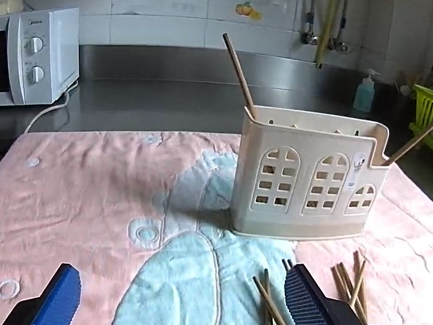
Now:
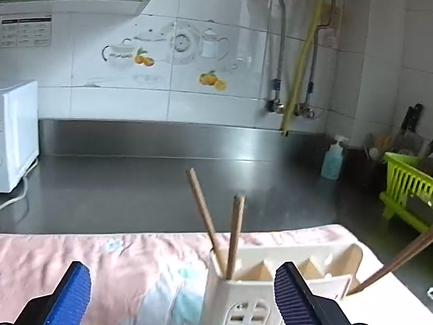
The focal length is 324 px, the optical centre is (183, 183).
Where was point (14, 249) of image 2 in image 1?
[57, 141]
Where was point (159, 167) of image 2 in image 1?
[197, 88]
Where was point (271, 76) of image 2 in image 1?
[305, 10]
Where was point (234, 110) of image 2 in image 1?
[269, 40]
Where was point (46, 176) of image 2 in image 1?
[85, 98]
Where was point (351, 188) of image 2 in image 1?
[382, 120]
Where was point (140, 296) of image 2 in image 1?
[176, 175]
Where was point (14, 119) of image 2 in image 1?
[57, 37]
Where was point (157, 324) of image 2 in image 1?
[192, 196]
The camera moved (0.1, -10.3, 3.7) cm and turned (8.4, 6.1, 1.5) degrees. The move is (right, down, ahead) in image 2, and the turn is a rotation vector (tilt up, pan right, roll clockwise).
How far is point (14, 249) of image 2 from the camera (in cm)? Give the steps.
Match in image 1: (57, 141)
Lens distortion: too large to triangulate
Estimated depth ≈ 49.9 cm
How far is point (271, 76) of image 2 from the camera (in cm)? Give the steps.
Match in image 1: (305, 10)
Lens distortion: too large to triangulate
Estimated depth ≈ 109.4 cm
